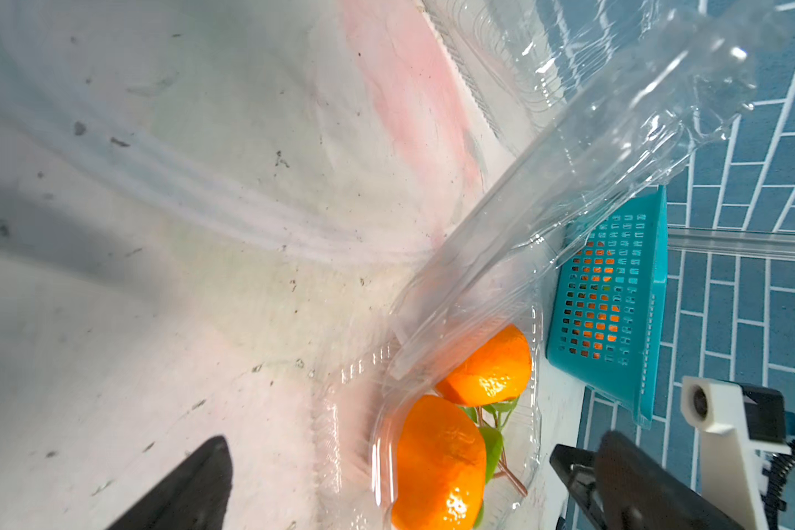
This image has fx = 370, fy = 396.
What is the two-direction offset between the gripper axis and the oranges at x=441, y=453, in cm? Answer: Right: 1 cm and down: 9 cm
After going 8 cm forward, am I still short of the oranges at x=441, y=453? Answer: No
